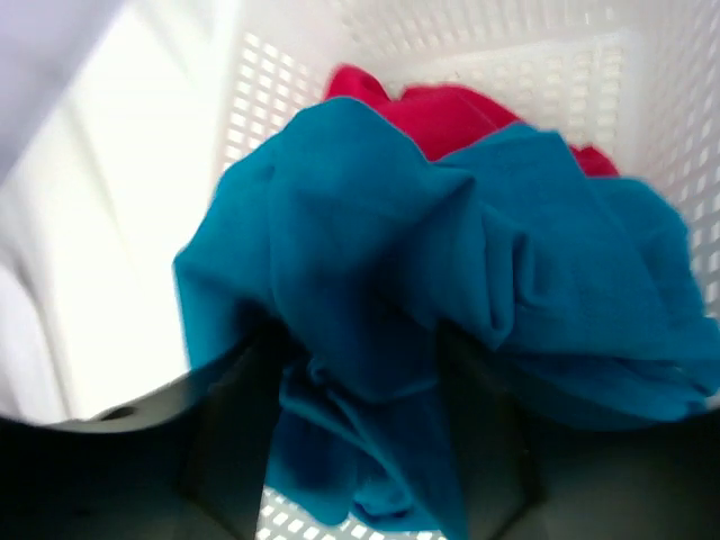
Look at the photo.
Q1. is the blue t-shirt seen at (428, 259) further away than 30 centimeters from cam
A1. No

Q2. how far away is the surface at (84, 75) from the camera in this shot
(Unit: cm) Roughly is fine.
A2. ~58 centimeters

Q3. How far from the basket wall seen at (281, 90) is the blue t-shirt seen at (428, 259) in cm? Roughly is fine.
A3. ~22 centimeters

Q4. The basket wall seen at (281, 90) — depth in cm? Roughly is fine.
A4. ~30 centimeters

